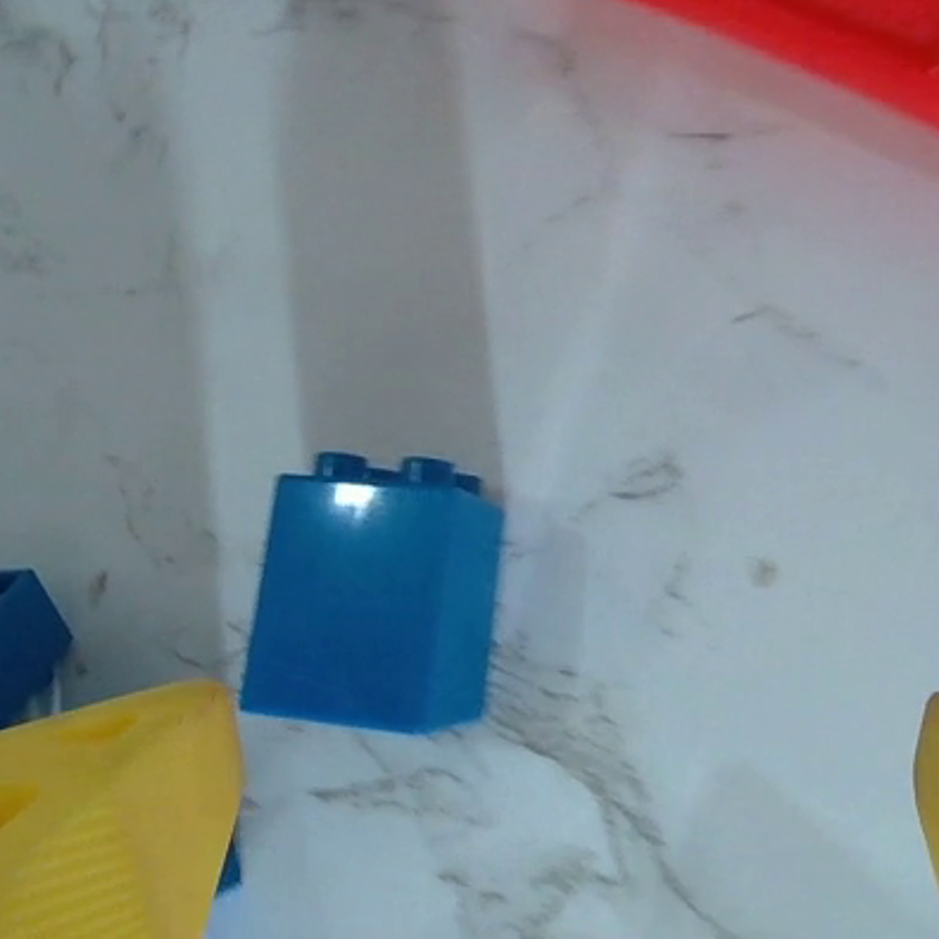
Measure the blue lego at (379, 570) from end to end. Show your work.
Actual span ≈ 3.9 cm
Edge pixels: (359, 726), (393, 472)
Span in pixels = √((393 - 359)² + (726 - 472)²) = 256 px
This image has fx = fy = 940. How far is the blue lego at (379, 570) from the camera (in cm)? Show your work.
Depth = focal length × actual span / span in pixels = 940 × 3.9 / 256 = 14.3 cm
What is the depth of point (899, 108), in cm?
15.5
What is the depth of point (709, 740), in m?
0.161
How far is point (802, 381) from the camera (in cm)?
17.4
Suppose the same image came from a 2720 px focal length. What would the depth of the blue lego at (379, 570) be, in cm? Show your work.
Depth = focal length × actual span / span in pixels = 2720 × 3.9 / 256 = 41.4 cm
